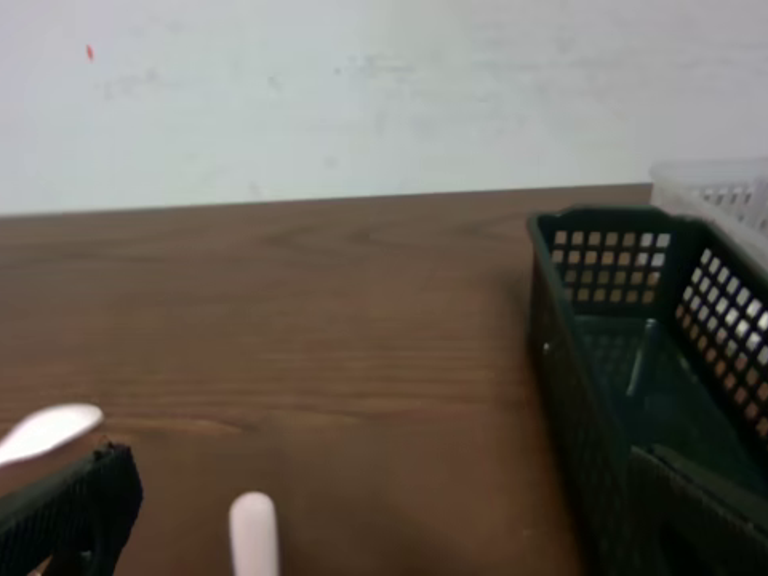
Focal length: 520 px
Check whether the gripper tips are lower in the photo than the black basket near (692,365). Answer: yes
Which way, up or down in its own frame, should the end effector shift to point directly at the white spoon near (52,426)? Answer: down
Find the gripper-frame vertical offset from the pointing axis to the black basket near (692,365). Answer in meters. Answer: down by 0.130
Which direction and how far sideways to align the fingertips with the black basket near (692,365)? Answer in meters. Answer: right by 0.218
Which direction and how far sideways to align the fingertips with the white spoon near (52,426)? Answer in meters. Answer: left by 0.195
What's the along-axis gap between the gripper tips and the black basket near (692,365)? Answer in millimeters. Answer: 223
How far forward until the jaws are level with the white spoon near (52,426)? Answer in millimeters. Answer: 174
